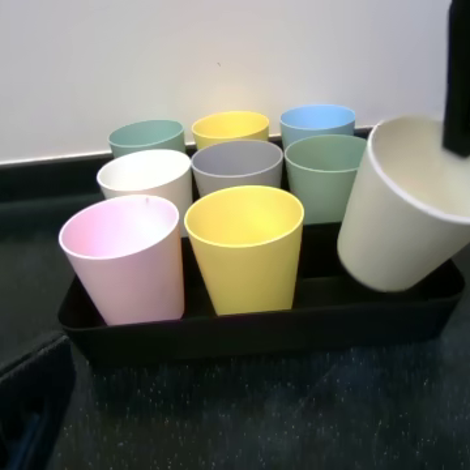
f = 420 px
Relative to the black tray near x=261, y=325, the pink cup near x=125, y=255 is on the left in the image.
To get the cream cup near x=417, y=208 to the position of the black tray near x=261, y=325, move it in camera terms 0.066 meters left, 0.068 meters down and 0.080 meters forward.
